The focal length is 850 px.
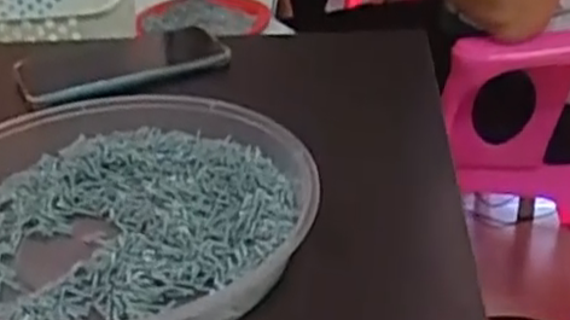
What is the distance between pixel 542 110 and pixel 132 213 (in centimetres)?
72.2

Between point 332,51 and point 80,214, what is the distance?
1.032 feet

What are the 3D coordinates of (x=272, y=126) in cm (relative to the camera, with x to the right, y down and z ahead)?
(-0.8, -2.1, 52.3)

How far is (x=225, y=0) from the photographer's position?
1112 mm

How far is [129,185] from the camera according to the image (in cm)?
52.5

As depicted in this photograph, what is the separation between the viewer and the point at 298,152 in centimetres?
50.7

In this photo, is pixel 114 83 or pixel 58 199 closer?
pixel 58 199

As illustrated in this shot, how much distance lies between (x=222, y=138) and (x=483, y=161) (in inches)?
26.48

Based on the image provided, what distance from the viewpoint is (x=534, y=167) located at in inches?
46.07

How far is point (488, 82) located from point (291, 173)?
570 mm

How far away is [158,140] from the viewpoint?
55.5 cm

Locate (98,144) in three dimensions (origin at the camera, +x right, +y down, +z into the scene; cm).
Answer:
(-12.3, -1.0, 55.7)

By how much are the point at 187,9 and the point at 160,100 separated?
1.867 feet

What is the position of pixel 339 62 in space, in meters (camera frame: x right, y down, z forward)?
(0.048, -0.085, 0.743)

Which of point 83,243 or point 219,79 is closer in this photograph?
point 83,243

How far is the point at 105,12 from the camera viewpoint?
32.35 inches

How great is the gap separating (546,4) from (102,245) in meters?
0.841

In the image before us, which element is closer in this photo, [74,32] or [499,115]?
[74,32]

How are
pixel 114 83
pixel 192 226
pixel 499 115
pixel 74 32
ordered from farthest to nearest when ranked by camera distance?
pixel 499 115, pixel 74 32, pixel 114 83, pixel 192 226

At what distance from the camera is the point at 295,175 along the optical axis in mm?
499

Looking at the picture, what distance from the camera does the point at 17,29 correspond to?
815 mm

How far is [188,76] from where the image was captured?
2.251ft

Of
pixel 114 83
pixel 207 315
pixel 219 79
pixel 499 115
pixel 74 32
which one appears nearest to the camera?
pixel 207 315
